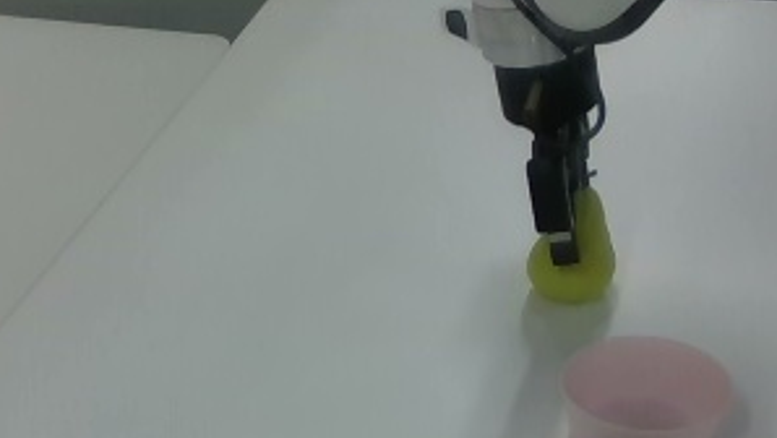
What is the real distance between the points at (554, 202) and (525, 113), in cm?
7.0
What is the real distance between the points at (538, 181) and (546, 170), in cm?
1.0
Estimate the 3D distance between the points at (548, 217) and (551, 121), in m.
0.074
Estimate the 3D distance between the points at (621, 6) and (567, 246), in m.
0.261
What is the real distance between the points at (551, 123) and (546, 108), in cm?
1.4
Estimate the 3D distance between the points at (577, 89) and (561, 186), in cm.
7.2
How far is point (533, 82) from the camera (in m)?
1.175
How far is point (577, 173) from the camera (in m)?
1.213
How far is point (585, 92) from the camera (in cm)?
118.1
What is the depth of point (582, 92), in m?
1.180
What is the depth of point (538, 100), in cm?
118.0
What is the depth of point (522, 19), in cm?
113.7
